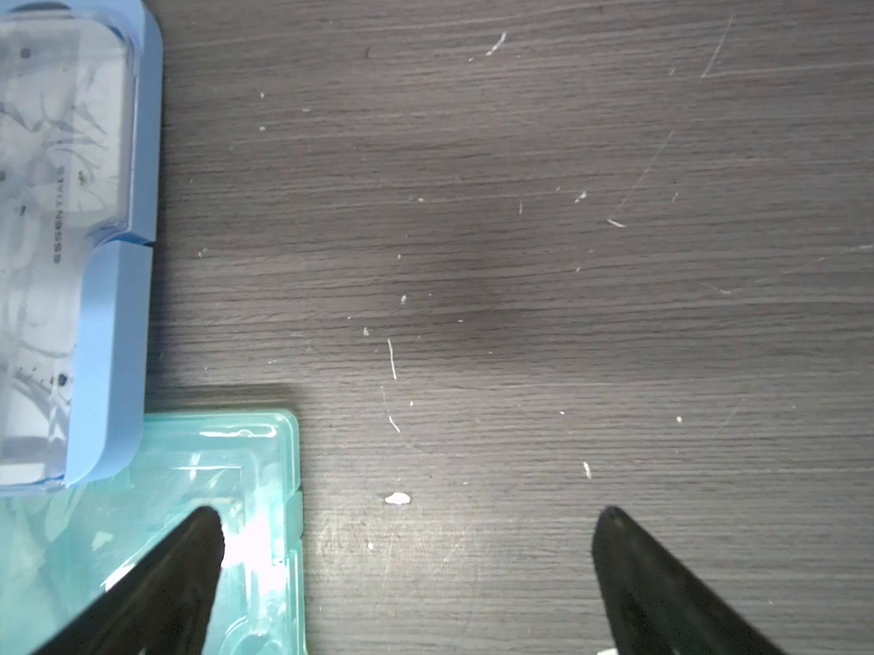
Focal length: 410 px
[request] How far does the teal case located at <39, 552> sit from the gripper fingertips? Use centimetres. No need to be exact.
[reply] approx. 21 centimetres
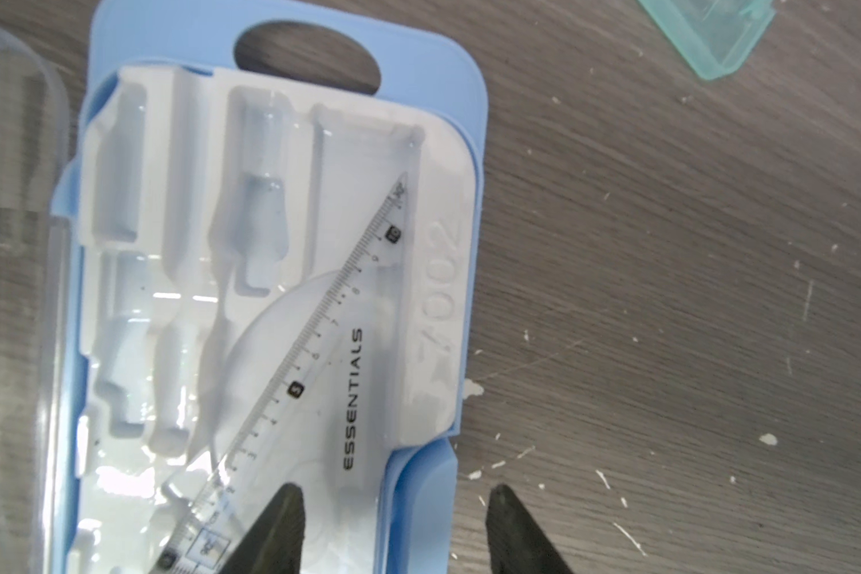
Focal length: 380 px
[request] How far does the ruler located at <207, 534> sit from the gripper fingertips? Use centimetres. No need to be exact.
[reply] approx. 5 centimetres
